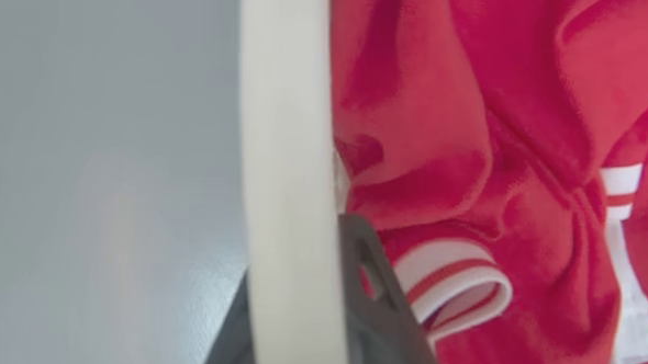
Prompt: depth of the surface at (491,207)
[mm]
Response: 127

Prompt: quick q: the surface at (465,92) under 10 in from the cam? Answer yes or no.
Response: yes

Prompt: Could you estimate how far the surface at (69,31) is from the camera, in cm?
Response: 23.2

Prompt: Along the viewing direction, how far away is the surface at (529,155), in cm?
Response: 13.5

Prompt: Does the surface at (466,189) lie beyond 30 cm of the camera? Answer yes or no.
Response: no

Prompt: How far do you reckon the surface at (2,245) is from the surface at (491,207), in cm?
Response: 20.5

